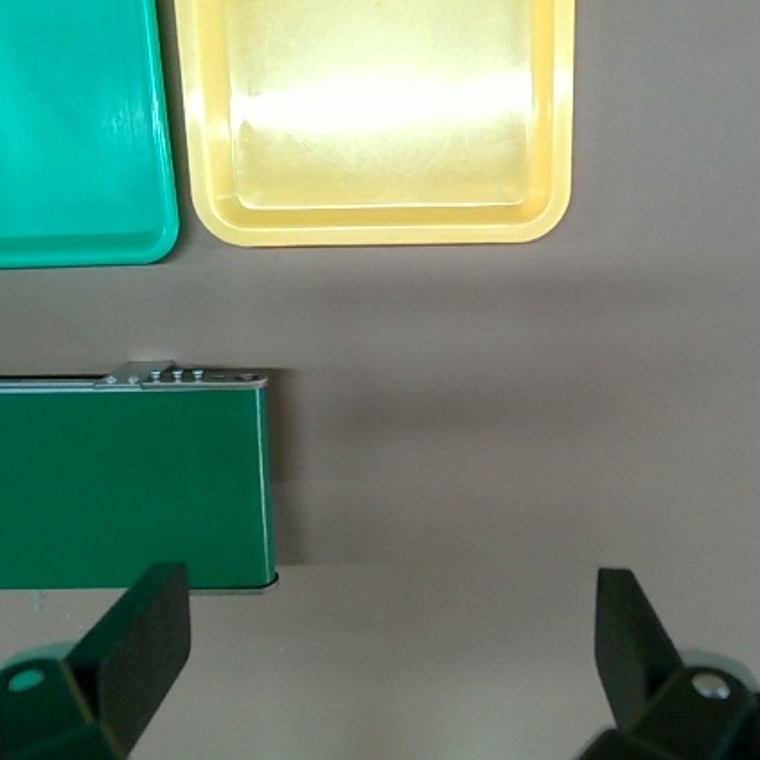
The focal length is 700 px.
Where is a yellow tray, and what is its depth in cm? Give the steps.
Location: (378, 42)
Edges: (182, 71), (572, 71)
Apparent span = 572 − 182 = 390 px
True span ≈ 26.4 cm
Depth = focal length × true span / apparent span = 700 × 26.4 / 390 = 47.4 cm
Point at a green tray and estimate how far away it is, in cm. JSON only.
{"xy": [38, 482], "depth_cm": 47.9}
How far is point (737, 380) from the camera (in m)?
0.542
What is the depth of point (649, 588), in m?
0.577
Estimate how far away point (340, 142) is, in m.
0.501
